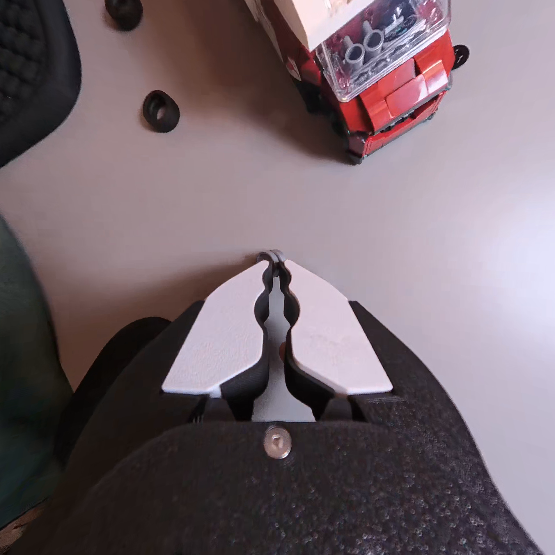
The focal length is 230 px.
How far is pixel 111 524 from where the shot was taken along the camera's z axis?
0.129 ft

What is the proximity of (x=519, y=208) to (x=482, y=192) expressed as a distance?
0.020 metres

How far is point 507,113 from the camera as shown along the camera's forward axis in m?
0.121

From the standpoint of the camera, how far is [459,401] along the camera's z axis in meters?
0.137

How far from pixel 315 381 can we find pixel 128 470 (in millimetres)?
46

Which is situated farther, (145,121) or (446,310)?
(145,121)

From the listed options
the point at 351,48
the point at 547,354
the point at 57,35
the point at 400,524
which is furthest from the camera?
the point at 57,35

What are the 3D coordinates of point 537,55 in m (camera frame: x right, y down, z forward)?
(0.129, -0.110, 0.116)

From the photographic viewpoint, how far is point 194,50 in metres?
0.165

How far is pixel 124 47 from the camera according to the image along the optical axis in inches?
7.05

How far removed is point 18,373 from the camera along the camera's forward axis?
0.196 metres

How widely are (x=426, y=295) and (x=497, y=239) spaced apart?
0.150ft

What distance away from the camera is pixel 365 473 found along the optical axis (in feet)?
0.147

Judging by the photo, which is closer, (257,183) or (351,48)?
(351,48)

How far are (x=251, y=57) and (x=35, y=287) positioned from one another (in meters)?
0.269

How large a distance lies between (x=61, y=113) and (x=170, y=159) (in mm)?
111

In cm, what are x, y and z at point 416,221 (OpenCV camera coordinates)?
(8.1, -3.3, 13.6)

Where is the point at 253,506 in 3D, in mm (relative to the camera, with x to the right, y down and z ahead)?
(-4, 40, 41)

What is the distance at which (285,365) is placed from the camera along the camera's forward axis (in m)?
0.075

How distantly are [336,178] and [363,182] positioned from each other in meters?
0.016

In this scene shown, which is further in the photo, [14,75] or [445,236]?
[14,75]

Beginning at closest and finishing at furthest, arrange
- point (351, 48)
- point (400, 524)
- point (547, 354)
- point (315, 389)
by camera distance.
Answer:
point (400, 524)
point (315, 389)
point (351, 48)
point (547, 354)

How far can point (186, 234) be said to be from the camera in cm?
17.7
